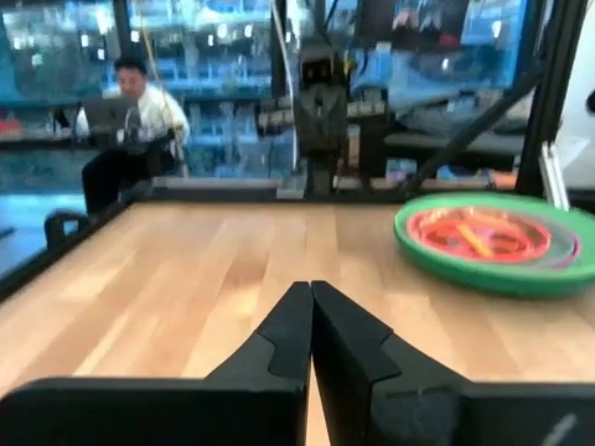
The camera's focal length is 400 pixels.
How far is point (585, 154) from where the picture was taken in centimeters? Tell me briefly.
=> It's 306.8 centimetres away.
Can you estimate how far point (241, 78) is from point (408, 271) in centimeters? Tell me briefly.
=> ~314.2 centimetres
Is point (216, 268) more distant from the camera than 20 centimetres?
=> yep
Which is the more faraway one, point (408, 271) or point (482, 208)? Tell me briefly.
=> Point (482, 208) is more distant.
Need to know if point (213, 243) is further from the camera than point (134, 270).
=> yep
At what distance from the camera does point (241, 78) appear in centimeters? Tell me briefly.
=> Its depth is about 331.7 centimetres.
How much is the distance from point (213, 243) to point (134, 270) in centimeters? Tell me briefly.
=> roughly 12.2 centimetres
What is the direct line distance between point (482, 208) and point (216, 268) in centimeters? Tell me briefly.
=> Best guess: 37.8 centimetres.
